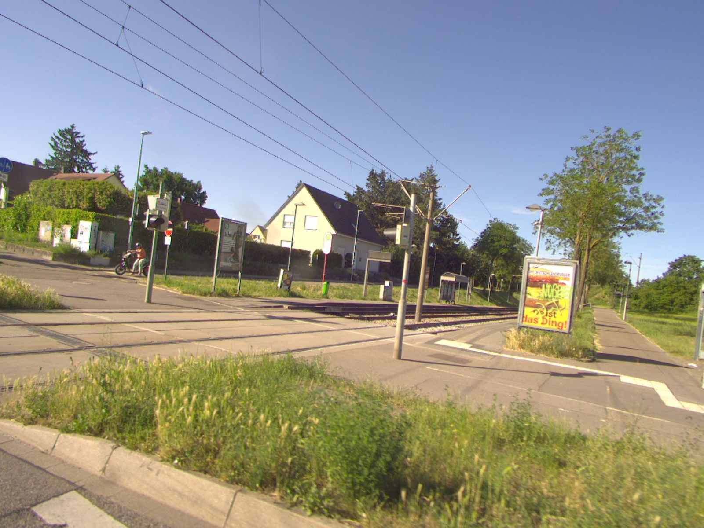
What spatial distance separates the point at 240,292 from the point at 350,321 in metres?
6.13

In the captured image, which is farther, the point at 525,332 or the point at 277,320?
the point at 277,320

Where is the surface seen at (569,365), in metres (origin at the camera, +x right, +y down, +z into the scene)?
(5.51, 2.49, 10.92)

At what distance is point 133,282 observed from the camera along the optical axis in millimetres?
18789

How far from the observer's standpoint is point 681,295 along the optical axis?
7230 cm

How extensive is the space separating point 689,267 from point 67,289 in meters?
95.5

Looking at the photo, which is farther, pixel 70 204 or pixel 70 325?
pixel 70 204

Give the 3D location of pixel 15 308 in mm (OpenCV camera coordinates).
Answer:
(-6930, 876, 8953)

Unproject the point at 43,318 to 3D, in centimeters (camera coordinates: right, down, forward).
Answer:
(-598, 102, 843)

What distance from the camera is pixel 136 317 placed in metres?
10.1

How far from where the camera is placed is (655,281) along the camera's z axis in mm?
75963

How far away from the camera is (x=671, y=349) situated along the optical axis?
55.9 feet

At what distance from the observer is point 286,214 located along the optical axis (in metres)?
50.1

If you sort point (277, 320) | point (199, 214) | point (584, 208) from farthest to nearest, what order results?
point (199, 214) > point (584, 208) > point (277, 320)

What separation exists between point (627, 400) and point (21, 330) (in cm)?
1050

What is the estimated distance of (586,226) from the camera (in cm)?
2158

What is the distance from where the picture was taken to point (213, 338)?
28.8 feet

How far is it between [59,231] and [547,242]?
3527cm

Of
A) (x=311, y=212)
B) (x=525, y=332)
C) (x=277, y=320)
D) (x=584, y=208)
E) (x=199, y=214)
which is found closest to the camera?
(x=525, y=332)

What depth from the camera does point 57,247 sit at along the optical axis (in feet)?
73.7

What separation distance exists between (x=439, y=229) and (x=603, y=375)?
57641 mm

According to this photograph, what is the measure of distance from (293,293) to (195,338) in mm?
13236

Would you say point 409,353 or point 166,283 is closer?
point 409,353
